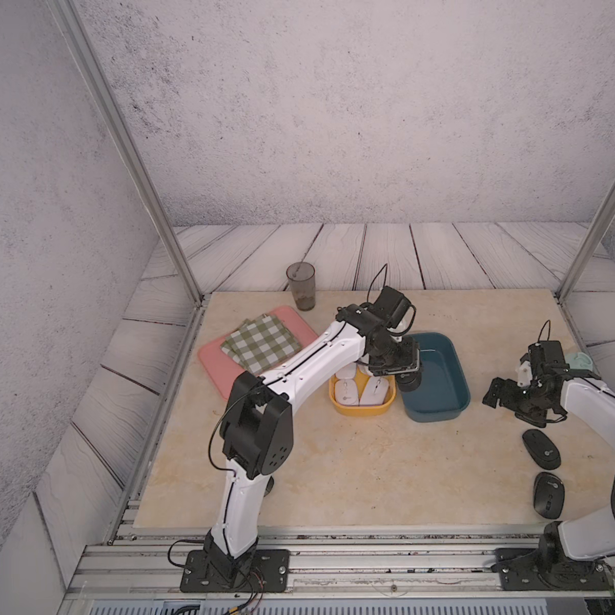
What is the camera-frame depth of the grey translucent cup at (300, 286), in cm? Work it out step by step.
Actual size ≈ 15.0 cm
Opposite edges: (300, 261), (300, 310)
Size in pixels = 310 - 261 = 49 px
Focal length ≈ 390 px
Depth = focal length · actual size / size in pixels = 390 · 15.0 / 49 = 119.4 cm
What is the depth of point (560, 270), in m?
1.209
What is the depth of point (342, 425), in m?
0.952
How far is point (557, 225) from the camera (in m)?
1.086
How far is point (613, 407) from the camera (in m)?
0.548
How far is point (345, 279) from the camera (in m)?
1.231
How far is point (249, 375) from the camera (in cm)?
53.9
